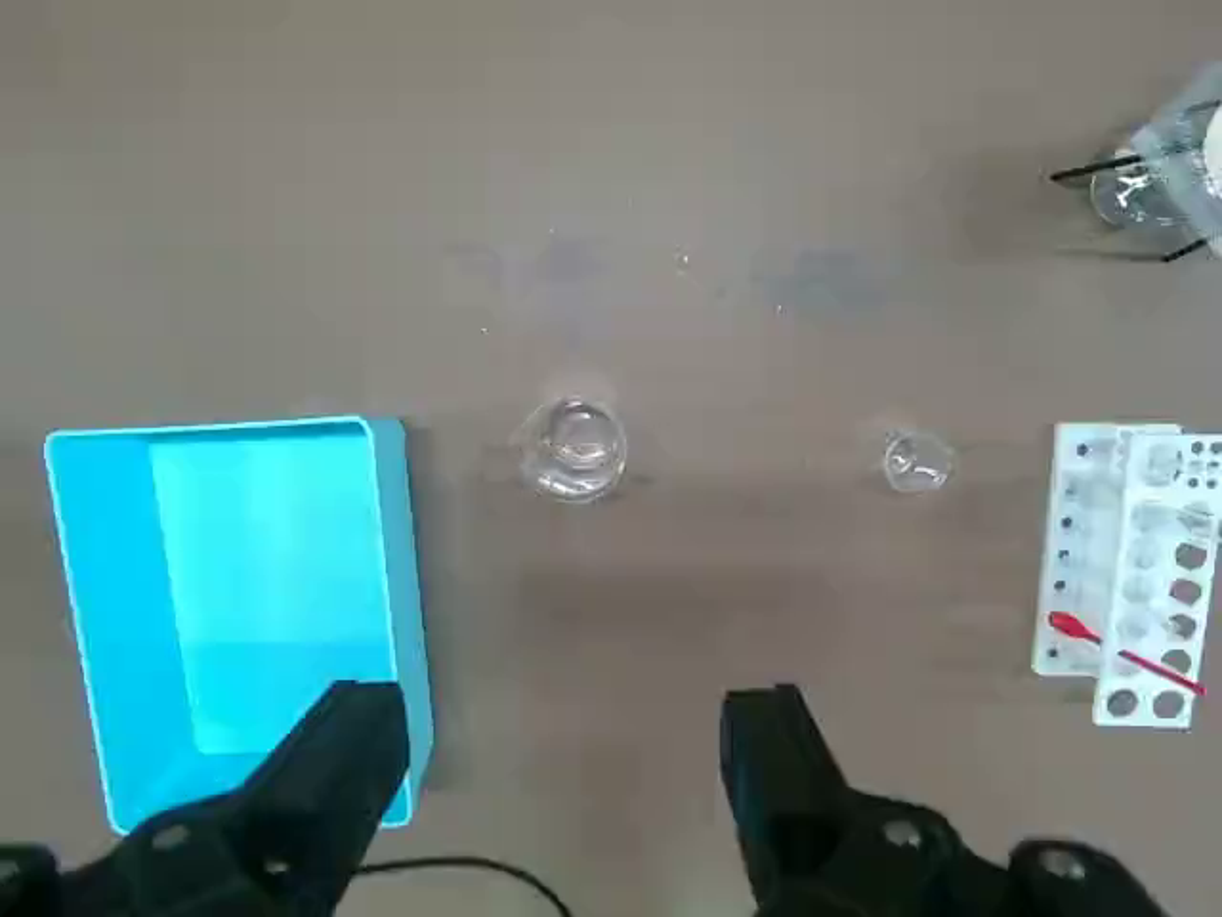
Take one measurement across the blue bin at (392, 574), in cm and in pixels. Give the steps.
True span ≈ 26.6 cm
Edge pixels: (77, 644), (422, 609)
Span in the image = √((422 - 77)² + (644 - 609)²) = 347 px
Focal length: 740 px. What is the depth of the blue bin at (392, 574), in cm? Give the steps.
Depth = focal length · true span / span in the image = 740 · 26.6 / 347 = 56.7 cm
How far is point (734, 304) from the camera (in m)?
0.605
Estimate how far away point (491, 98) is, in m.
0.584
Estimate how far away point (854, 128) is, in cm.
58.1
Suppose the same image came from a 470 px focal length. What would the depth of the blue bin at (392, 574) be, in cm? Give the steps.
Depth = focal length · true span / span in the image = 470 · 26.6 / 347 = 36.0 cm
